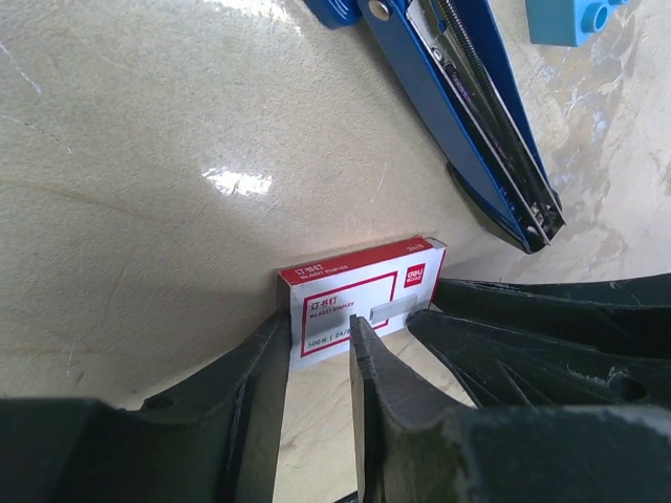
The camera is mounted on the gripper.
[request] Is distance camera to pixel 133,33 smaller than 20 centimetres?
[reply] yes
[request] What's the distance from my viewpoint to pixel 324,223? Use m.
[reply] 0.143 metres
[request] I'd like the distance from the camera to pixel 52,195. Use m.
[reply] 0.093 metres
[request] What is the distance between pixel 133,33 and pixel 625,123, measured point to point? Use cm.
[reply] 26.6 centimetres
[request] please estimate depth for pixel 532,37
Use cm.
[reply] 16.1 centimetres
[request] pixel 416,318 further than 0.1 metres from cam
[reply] yes
